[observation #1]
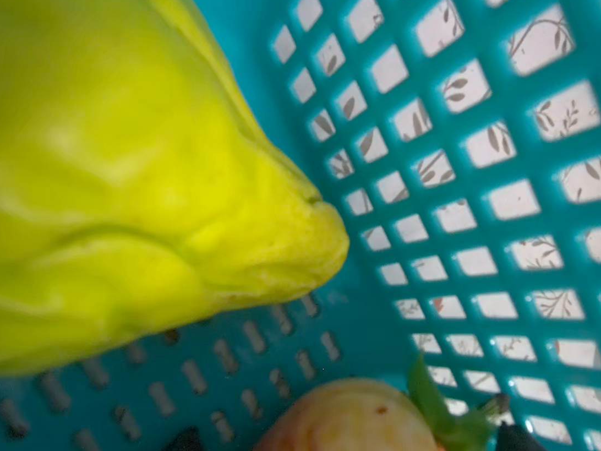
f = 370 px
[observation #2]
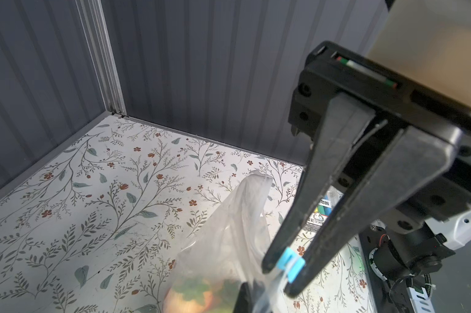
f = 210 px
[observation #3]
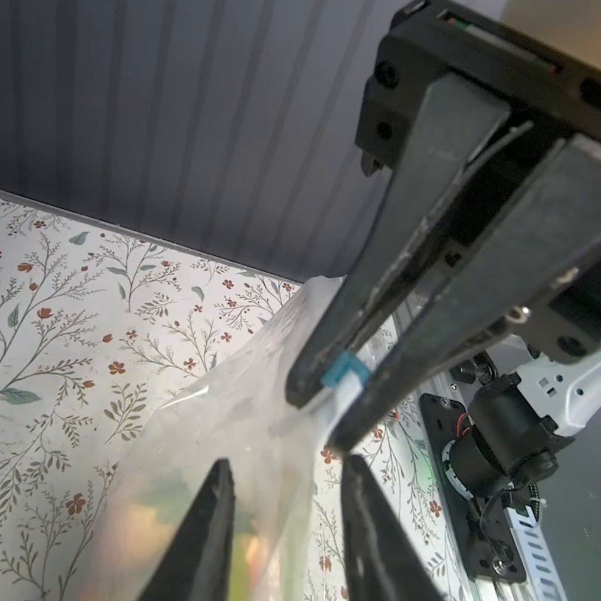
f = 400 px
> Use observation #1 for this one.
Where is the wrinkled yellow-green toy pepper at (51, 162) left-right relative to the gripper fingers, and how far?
1.3 inches to the left, more or less.
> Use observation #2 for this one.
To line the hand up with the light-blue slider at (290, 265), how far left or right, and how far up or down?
The move is 0.7 inches to the right and 0.8 inches up.
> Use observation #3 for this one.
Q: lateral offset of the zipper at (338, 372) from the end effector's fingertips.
Something like 0.5 inches to the right.
